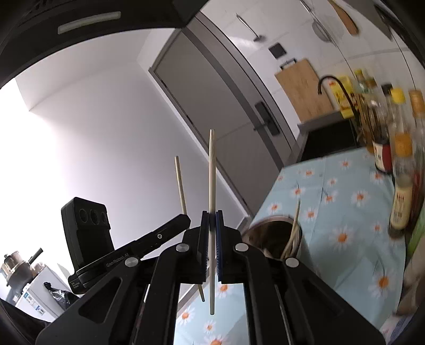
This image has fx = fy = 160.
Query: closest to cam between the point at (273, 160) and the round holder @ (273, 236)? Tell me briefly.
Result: The round holder @ (273, 236), I think.
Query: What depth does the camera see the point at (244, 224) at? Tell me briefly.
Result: The camera is 1.954 metres from the point at (244, 224).
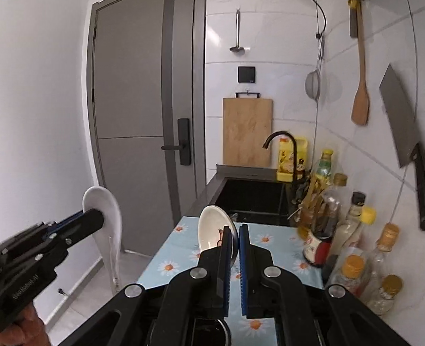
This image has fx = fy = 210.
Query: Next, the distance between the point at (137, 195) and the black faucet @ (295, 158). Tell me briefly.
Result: About 1.116 metres apart.
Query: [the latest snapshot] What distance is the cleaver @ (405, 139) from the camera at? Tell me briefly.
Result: I'd say 0.222 metres.
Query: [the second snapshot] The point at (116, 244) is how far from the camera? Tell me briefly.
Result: 0.169 metres, roughly.
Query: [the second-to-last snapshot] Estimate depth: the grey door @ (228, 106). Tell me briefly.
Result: Estimated at 1.255 metres.
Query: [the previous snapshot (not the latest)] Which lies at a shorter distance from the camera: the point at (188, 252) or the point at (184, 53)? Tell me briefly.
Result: Closer: the point at (188, 252)
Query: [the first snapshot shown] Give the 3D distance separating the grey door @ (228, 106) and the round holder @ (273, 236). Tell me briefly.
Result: That's roughly 1.216 metres.
